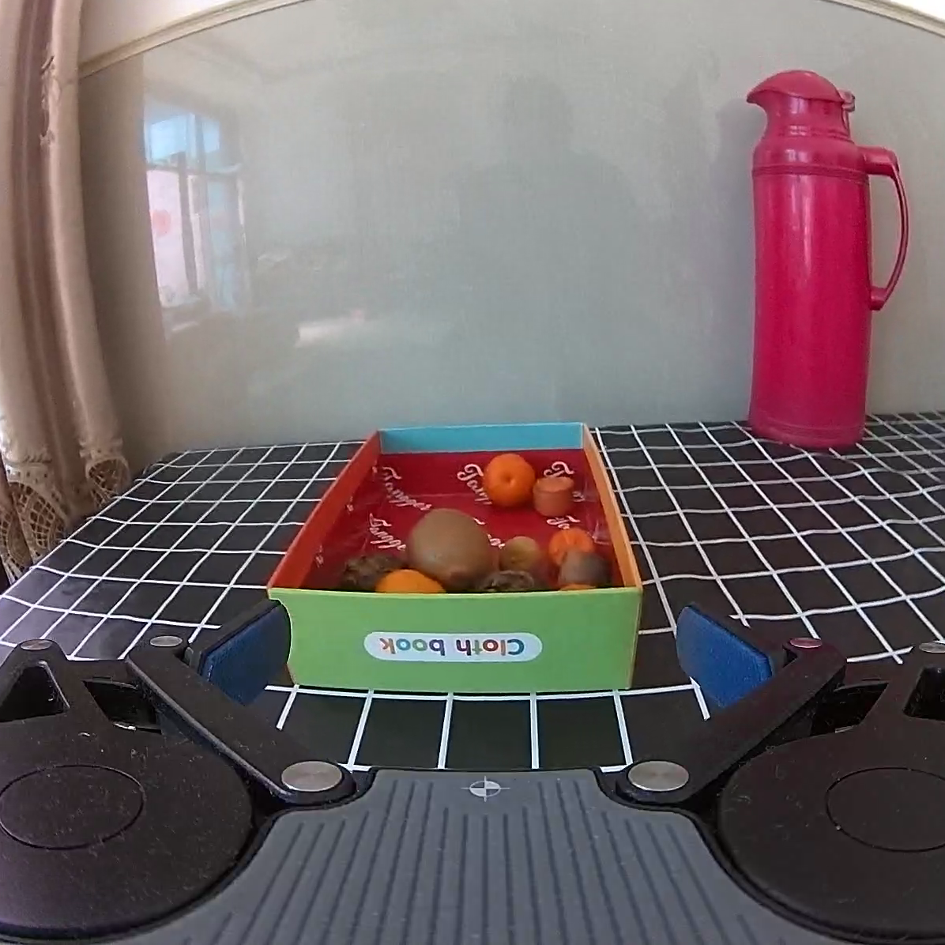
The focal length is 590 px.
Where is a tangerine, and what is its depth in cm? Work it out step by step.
Position in the image: (510, 479)
Opposite edges: (509, 453), (509, 507)
Apparent size = 507 − 453 = 54 px
Physical size ≈ 4.1 cm
Distance from the camera = focal length × physical size / apparent size = 590 × 4.1 / 54 = 44.8 cm
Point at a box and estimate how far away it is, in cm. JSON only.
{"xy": [510, 643], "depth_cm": 24.9}
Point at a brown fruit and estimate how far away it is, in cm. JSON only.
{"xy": [448, 547], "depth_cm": 31.9}
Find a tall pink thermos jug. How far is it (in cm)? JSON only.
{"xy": [817, 297], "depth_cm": 49.1}
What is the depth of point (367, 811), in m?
0.055
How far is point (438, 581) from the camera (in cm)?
31.1
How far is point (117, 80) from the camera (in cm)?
53.6
